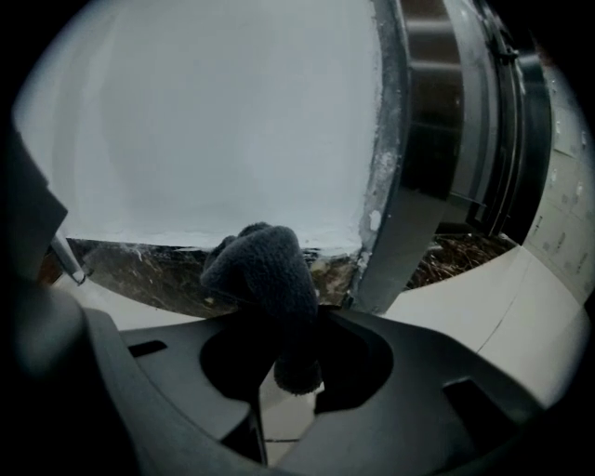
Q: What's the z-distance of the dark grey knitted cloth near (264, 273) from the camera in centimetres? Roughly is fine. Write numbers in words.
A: eight centimetres
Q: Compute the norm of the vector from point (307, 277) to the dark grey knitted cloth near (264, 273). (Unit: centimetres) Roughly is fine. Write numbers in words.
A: three centimetres
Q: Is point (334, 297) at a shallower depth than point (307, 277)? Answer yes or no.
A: no
